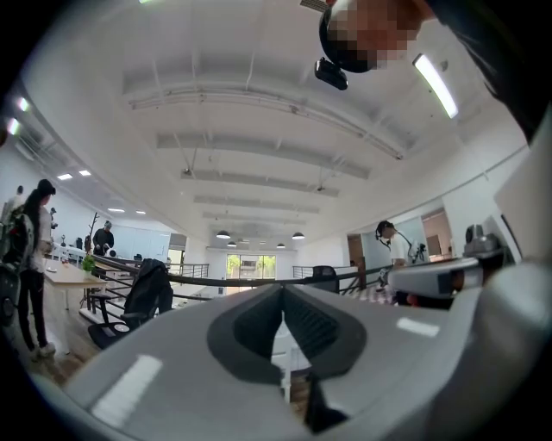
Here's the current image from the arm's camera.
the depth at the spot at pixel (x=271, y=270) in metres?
5.93 metres
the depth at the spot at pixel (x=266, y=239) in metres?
6.47 metres
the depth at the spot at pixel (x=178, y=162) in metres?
2.64 metres
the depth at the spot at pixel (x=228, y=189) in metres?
4.02 metres
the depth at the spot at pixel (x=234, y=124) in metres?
2.04 metres
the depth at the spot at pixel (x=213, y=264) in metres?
5.43 metres
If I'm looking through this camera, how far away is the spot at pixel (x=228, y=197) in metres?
4.55 metres
